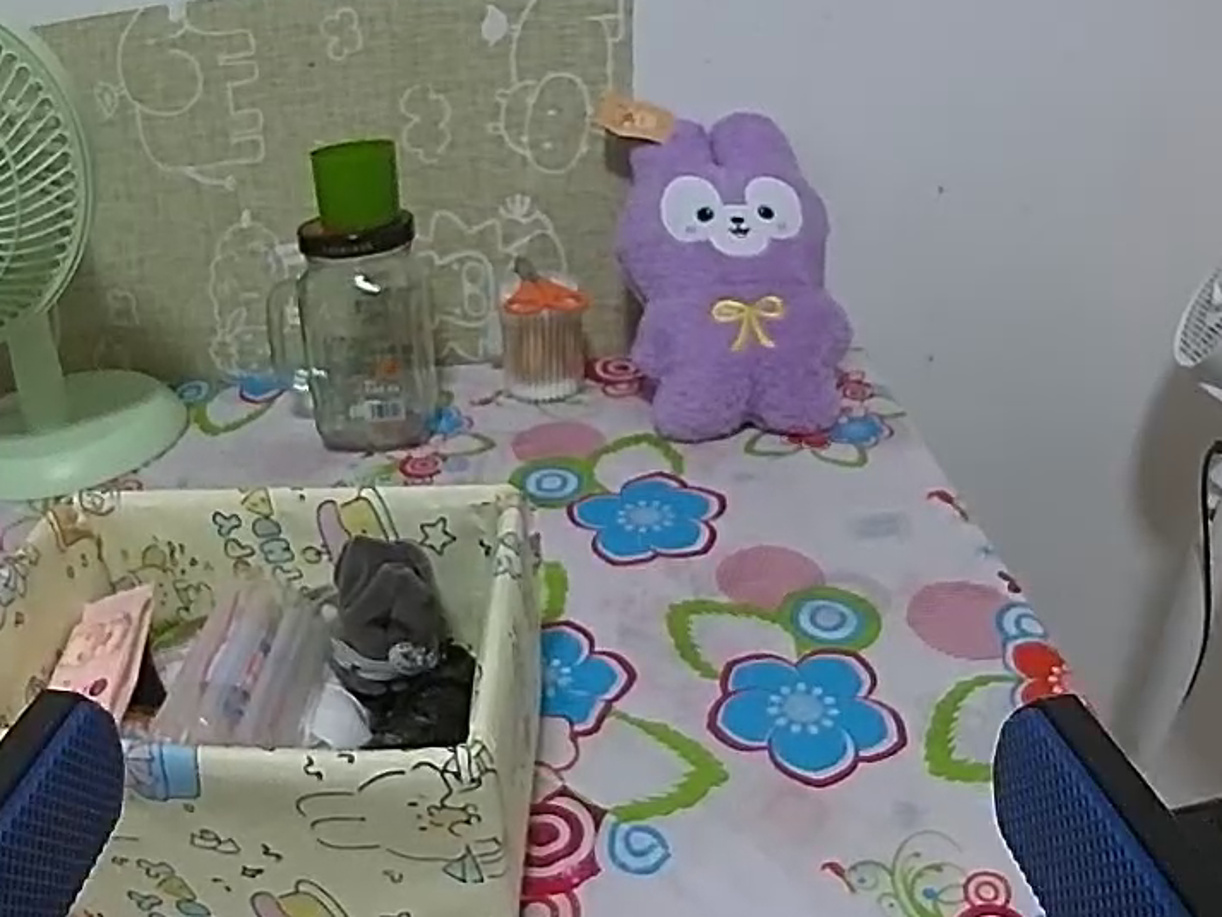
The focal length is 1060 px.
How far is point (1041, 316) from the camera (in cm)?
78.2
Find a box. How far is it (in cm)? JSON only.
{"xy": [309, 875], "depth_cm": 29.0}
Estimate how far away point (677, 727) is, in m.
0.412
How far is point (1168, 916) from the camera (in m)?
0.068
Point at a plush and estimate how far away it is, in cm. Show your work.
Location: (737, 292)
Edges: (636, 291), (827, 269)
Apparent span = √((827 − 636)² + (291 − 269)²) = 192 px
Real span ≈ 12.3 cm
Distance = focal length × real span ÷ apparent span = 1060 × 12.3 ÷ 192 = 67.9 cm
